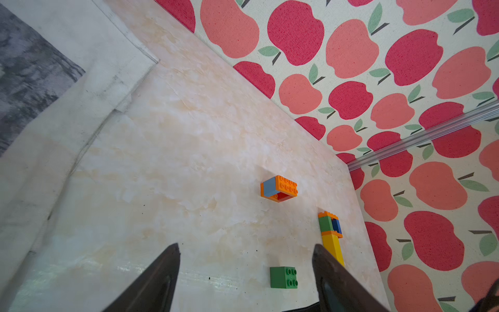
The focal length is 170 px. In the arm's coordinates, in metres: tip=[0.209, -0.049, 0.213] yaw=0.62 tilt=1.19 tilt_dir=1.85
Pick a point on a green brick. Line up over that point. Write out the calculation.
Green brick: pixel (283, 274)
Where the gripper would land: (145, 268)
Error right in the picture ≈ 0.231 m
Error up in the picture ≈ -0.005 m
Picture right, in the arm's axes = (cos(yaw), sin(yaw)) = (cos(0.62), sin(0.62)) = (0.814, 0.581)
Picture up, in the arm's axes = (-sin(yaw), cos(yaw)) = (-0.581, 0.814)
Move = error right * picture right + error up * picture up = 0.231 * (0.814, 0.581) + (-0.005) * (-0.581, 0.814) = (0.191, 0.130) m
Goal = tip + move = (0.209, -0.049) + (0.191, 0.130) = (0.400, 0.081) m
Length of the move = sqrt(0.191^2 + 0.130^2) = 0.231 m
Lined up before moving (within 0.02 m)? 0.231 >= 0.02, so no
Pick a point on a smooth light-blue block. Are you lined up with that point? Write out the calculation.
Smooth light-blue block: pixel (269, 184)
Where the gripper would land: (145, 268)
Error right in the picture ≈ 0.213 m
Error up in the picture ≈ 0.159 m
Picture right, in the arm's axes = (cos(yaw), sin(yaw)) = (cos(0.62), sin(0.62)) = (0.814, 0.581)
Picture up, in the arm's axes = (-sin(yaw), cos(yaw)) = (-0.581, 0.814)
Move = error right * picture right + error up * picture up = 0.213 * (0.814, 0.581) + 0.159 * (-0.581, 0.814) = (0.081, 0.253) m
Goal = tip + move = (0.209, -0.049) + (0.081, 0.253) = (0.290, 0.204) m
Length of the move = sqrt(0.081^2 + 0.253^2) = 0.266 m
Lined up (within 0.02 m)? 0.266 >= 0.02, so no
